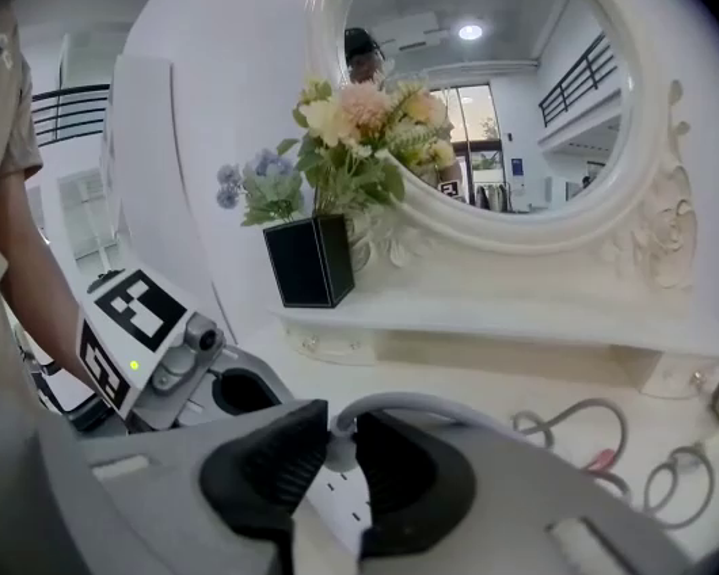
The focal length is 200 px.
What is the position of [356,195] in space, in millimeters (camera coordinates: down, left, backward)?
(-113, 3, -242)

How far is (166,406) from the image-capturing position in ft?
0.294

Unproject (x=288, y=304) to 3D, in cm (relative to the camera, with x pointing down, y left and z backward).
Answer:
(2.5, 10.7, -29.6)

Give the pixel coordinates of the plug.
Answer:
(339,446)

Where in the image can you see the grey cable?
(451,410)

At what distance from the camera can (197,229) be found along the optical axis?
676mm

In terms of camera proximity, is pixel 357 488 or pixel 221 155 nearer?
pixel 357 488

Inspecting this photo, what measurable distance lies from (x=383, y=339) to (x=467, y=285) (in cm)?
14.9

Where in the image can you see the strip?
(343, 492)

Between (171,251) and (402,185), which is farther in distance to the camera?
(171,251)

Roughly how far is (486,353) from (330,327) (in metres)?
0.234

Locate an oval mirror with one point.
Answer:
(505, 102)

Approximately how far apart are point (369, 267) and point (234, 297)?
1.985 ft

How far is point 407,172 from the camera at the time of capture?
0.264 meters

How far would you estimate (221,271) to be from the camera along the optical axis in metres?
0.678

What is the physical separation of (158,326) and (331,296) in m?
0.195

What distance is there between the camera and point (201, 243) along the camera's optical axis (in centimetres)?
69.1

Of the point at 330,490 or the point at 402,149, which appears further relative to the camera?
the point at 402,149

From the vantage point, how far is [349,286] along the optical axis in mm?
317

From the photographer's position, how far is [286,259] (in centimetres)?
26.5

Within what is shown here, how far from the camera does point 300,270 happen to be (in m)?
0.265
